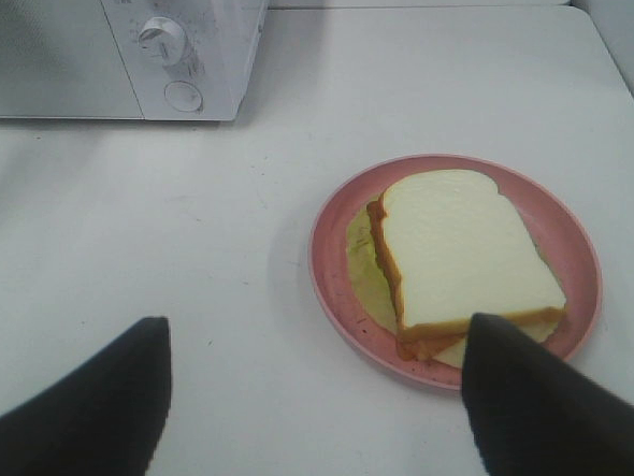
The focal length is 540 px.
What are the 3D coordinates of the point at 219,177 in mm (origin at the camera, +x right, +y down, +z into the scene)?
(-91, -57, 502)

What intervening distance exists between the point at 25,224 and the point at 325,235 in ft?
0.879

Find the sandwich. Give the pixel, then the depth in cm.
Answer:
(462, 250), 37.5 cm

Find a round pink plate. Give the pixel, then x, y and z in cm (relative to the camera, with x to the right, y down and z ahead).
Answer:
(333,260), at (1.3, 1.8, 42.2)

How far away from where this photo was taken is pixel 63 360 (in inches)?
15.51

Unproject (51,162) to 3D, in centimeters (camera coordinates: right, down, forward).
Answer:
(-25.9, -7.4, 52.4)

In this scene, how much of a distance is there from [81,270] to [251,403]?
18.7cm

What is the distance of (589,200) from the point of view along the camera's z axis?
1.535 feet

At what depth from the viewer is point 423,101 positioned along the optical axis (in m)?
0.560

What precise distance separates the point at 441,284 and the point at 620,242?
183 millimetres

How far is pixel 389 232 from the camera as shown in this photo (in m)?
0.387

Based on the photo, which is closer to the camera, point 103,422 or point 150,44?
point 103,422

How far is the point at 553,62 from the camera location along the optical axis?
23.42 inches

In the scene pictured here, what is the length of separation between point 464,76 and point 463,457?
403 mm

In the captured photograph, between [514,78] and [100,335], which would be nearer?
[100,335]

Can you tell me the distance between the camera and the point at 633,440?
72 mm

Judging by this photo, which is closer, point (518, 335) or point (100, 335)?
point (518, 335)

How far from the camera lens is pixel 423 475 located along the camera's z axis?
337 millimetres

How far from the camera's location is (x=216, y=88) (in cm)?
49.5
